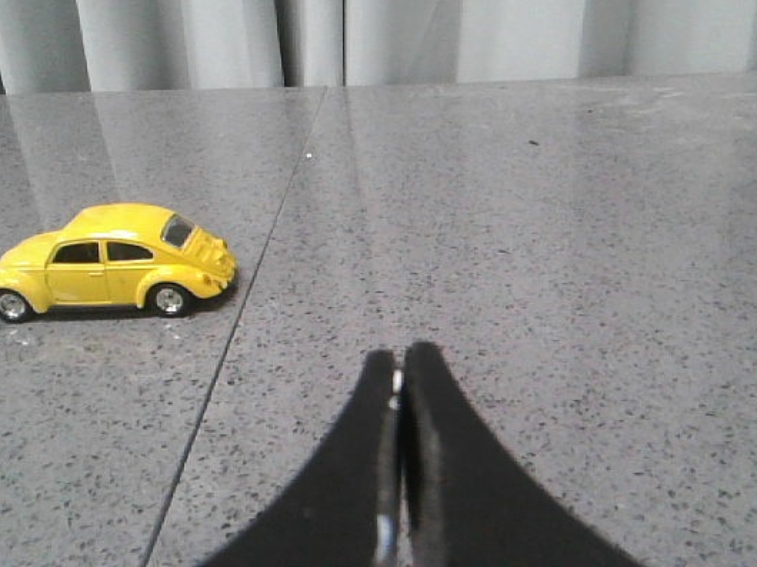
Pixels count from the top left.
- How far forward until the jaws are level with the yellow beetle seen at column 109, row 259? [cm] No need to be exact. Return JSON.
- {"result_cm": 18}
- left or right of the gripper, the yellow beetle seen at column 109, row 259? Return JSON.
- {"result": "left"}
